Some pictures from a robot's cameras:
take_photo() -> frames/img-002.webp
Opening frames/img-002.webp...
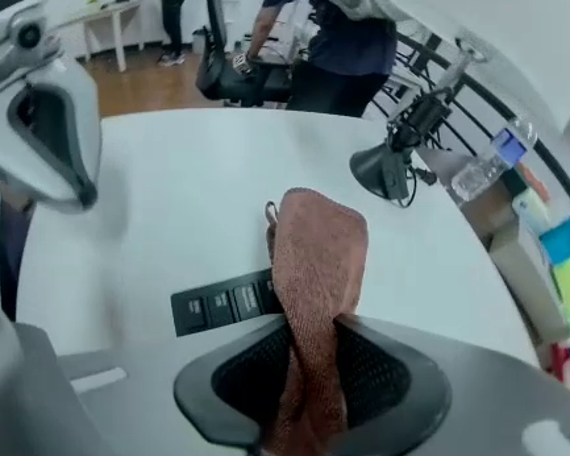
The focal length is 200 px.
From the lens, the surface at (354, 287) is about 0.107 metres away.
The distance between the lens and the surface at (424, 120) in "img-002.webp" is 0.172 metres.
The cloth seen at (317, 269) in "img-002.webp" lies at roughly 0.104 metres from the camera.
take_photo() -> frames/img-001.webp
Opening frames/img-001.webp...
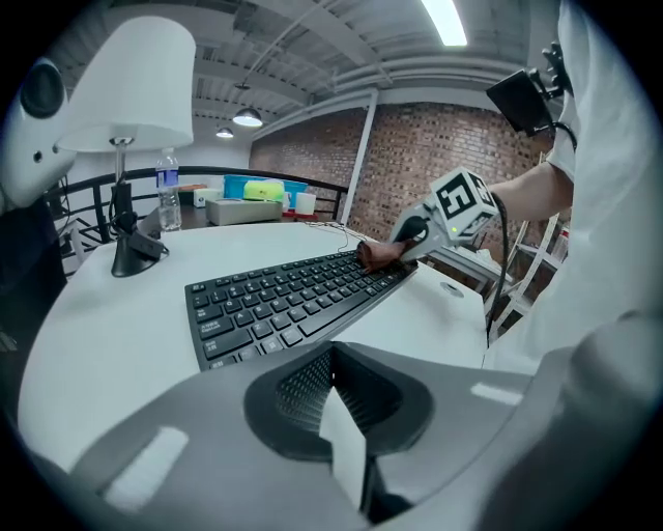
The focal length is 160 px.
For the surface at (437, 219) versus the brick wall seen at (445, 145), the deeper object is the brick wall seen at (445, 145).
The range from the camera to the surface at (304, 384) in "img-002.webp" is 0.093 metres.
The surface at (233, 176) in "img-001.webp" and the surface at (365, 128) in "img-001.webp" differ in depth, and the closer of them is the surface at (233, 176) in "img-001.webp".
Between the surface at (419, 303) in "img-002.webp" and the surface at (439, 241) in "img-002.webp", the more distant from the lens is the surface at (439, 241) in "img-002.webp".
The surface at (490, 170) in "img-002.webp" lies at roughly 0.239 metres from the camera.
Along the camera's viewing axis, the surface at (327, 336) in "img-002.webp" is 0.095 metres out.
